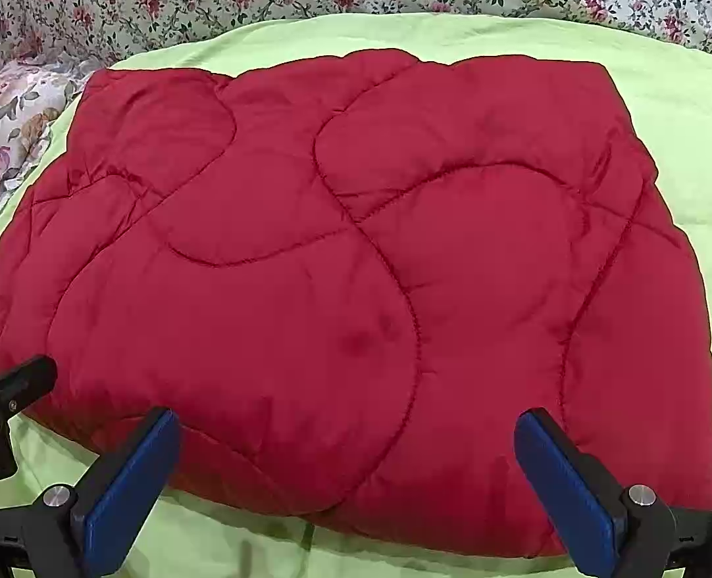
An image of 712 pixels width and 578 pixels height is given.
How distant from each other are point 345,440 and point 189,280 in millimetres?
101

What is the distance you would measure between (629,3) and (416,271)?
58.0 centimetres

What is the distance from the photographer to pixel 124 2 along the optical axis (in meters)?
0.438

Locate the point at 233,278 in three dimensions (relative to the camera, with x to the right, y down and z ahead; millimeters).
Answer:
(-54, -5, 173)

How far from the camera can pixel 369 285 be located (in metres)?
0.164

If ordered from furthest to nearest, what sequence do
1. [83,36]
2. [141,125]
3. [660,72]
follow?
[83,36], [660,72], [141,125]

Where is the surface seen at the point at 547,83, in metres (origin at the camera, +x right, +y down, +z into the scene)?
(0.122, -0.131, 0.213)

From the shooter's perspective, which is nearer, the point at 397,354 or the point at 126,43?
the point at 397,354

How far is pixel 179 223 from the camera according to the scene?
0.198 metres

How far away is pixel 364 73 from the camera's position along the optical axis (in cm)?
24.9

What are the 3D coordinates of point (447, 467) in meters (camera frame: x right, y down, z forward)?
(0.033, 0.064, 0.133)

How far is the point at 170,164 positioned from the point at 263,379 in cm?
16.1

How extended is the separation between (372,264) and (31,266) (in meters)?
0.227

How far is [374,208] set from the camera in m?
0.181

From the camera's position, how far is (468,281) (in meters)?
0.160

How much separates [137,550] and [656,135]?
55.4 cm

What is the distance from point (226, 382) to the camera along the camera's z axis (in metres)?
0.153

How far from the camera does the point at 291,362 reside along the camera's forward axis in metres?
0.153

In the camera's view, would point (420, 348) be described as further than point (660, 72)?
No

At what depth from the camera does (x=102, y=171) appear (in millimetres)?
249

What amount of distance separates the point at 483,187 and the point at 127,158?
0.755 ft

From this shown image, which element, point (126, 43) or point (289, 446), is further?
point (126, 43)

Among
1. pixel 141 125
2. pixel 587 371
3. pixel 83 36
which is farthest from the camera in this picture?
pixel 83 36
